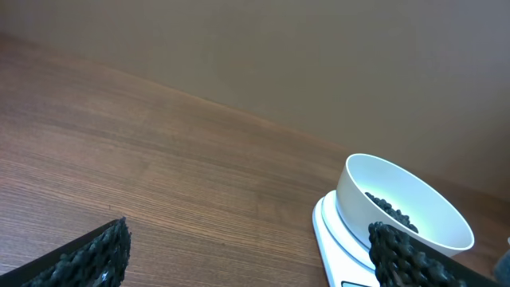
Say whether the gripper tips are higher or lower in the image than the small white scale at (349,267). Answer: higher
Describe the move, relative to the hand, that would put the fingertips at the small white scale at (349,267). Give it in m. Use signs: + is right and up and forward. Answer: [0.109, -0.187, 0.135]
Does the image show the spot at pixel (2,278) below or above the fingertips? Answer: below
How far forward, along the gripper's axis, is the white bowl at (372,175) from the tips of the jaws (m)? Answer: 0.270
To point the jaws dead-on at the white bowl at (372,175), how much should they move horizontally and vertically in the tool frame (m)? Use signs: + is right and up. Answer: [0.182, -0.149]
